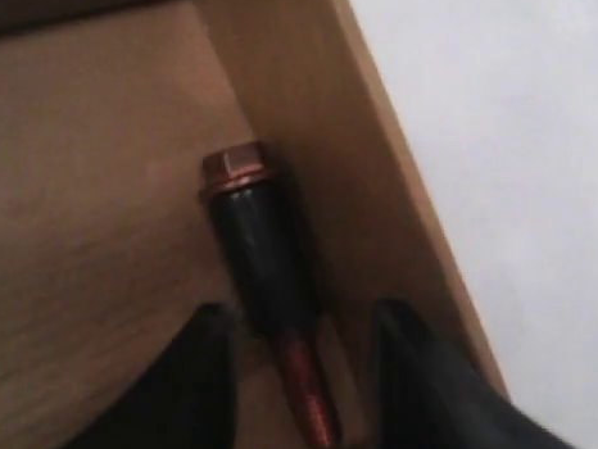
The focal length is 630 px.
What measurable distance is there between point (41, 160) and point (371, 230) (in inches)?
2.81

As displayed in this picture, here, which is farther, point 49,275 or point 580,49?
point 580,49

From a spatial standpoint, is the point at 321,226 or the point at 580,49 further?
the point at 580,49

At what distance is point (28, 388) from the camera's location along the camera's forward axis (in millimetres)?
134

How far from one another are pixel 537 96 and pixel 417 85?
47mm

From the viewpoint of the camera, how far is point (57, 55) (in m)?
0.137

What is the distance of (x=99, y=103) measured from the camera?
0.464 feet

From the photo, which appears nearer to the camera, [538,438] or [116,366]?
[538,438]

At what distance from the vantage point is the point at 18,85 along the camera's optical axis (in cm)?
13.3

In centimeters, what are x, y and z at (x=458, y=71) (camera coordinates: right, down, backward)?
(4.8, -4.6, -18.9)

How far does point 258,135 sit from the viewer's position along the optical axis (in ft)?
0.501

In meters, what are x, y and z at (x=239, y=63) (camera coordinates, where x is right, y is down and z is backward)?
(-0.014, -0.038, -0.146)

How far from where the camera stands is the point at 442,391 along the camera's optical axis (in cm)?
8.5

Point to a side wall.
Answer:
(359, 121)

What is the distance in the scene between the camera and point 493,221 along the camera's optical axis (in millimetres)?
193

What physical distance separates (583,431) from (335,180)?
0.435ft

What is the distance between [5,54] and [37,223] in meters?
0.036

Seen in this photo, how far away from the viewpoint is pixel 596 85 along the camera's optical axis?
0.216m
